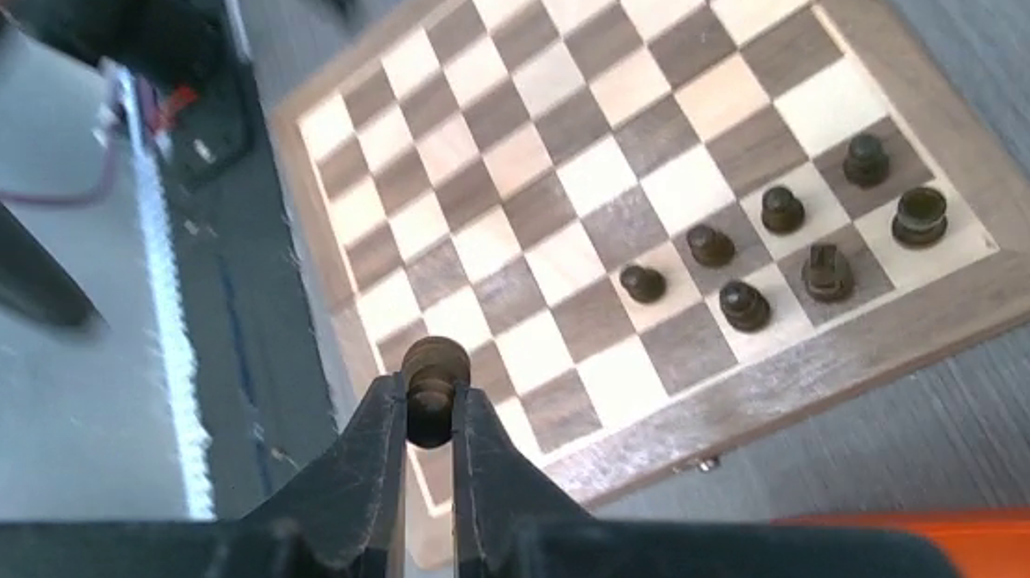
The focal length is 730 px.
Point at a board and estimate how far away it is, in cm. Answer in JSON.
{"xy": [662, 45], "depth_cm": 32.2}
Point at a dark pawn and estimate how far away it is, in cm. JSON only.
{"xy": [783, 212], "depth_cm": 26.4}
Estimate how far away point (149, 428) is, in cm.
49.1
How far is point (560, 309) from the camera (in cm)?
32.7
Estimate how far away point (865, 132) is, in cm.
27.4
